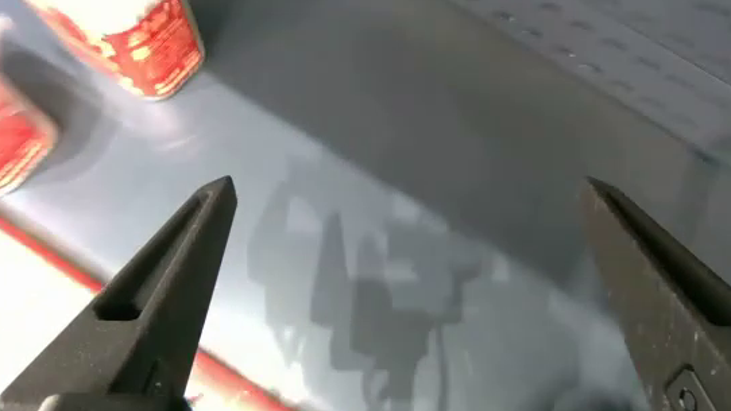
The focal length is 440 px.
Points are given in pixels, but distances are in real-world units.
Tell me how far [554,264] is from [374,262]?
11.9cm

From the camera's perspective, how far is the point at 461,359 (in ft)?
0.856

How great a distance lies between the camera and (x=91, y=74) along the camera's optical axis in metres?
0.300

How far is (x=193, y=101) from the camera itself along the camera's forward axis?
0.300 meters

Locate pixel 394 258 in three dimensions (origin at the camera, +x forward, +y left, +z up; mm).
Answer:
(278, -19, -33)

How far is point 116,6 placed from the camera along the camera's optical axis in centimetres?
23.3

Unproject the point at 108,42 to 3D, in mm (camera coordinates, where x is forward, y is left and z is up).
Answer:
(241, 140, 89)

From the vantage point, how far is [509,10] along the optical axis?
316mm

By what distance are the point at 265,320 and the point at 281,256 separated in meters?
0.038

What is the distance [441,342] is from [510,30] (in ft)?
0.765

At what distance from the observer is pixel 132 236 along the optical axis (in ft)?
0.874

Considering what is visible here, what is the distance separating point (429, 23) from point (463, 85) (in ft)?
0.190

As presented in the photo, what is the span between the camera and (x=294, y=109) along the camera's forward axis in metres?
0.305

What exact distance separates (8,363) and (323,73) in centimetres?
25.9

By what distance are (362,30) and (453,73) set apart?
0.076 m

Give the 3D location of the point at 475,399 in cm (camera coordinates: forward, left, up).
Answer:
(25.4, -6.4, -11.3)

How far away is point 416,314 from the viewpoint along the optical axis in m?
0.267

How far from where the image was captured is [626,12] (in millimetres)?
272
